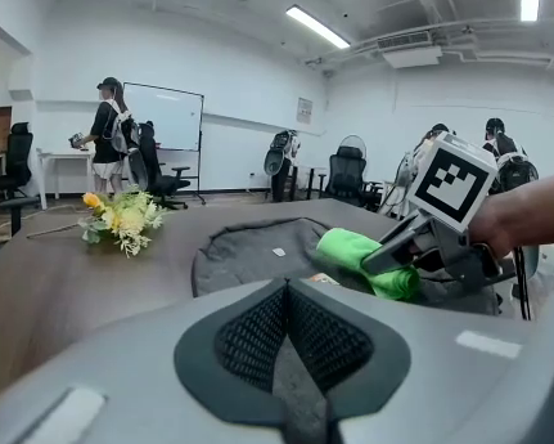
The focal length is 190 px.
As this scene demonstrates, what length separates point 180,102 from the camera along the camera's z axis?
2344 mm

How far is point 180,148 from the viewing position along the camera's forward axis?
8.614 feet

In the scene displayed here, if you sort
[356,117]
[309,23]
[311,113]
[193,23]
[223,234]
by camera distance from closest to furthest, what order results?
[223,234], [309,23], [193,23], [356,117], [311,113]

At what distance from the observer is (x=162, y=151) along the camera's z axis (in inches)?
103.11

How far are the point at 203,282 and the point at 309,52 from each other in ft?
15.08

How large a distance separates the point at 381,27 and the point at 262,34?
2143 millimetres

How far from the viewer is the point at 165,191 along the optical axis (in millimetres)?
2127

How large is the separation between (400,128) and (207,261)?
3928mm

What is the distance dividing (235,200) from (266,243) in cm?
307.7

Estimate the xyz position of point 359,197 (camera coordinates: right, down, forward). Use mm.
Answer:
(1149, -319, 2556)

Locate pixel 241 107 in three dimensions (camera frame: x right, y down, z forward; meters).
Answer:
(-0.677, -2.054, 3.090)

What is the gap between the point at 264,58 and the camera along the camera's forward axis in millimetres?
2887

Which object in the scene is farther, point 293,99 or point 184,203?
point 293,99

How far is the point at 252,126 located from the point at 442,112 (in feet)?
11.37

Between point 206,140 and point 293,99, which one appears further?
point 293,99

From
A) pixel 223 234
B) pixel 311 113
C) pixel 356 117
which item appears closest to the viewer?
pixel 223 234

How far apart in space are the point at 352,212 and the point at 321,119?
4.29 metres

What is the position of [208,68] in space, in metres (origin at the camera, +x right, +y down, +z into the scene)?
(-1.175, -2.483, 2.501)

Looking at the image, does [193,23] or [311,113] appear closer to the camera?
[193,23]

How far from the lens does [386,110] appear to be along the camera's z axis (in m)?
3.00

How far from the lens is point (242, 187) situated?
3812 millimetres

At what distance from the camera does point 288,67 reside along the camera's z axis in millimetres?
3231

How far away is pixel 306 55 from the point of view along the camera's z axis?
317.1 cm
